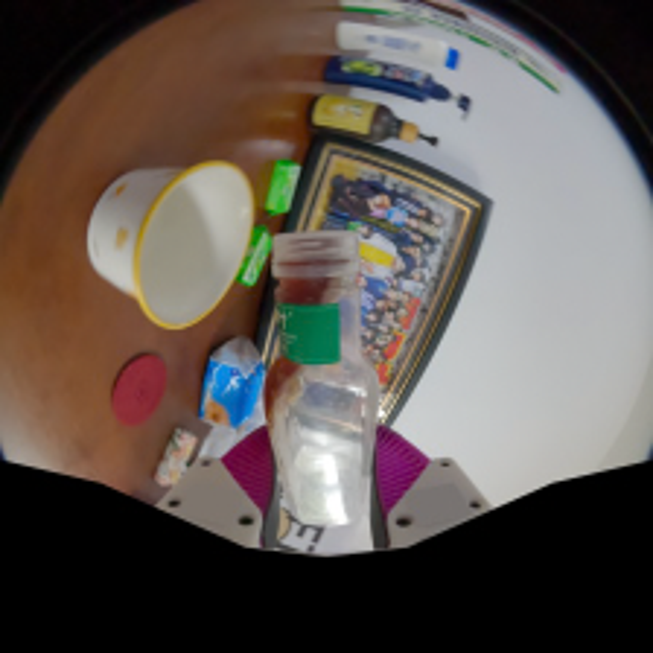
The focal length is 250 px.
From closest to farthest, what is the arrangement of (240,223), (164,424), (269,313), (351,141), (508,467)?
(240,223) < (164,424) < (351,141) < (269,313) < (508,467)

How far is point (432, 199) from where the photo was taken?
384mm

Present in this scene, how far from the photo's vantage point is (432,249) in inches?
16.51

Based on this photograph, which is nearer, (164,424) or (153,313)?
(153,313)

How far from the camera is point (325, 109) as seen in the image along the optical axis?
0.885 feet

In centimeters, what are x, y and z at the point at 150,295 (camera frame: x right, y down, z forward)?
(-8.9, -1.5, 10.4)

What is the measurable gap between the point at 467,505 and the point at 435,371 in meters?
0.530

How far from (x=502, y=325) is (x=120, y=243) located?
0.630m

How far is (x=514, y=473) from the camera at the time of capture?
620 millimetres

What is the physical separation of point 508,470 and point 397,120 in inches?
41.67

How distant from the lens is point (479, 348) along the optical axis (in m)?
0.506

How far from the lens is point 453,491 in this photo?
2.77 inches

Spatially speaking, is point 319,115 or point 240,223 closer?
point 240,223

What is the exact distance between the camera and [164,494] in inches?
11.43

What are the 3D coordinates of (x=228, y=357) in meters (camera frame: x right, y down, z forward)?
(-0.142, 0.046, 0.344)

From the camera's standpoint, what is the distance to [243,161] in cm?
23.3

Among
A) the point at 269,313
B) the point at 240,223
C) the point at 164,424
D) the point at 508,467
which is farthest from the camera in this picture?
the point at 508,467

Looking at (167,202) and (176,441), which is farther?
(176,441)

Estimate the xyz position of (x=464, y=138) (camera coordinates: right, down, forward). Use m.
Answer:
(0.284, -0.387, 0.355)

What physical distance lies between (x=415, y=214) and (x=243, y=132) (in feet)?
1.021

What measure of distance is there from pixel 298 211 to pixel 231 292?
0.175 m

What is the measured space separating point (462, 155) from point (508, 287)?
0.972 feet

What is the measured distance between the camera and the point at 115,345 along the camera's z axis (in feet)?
0.533
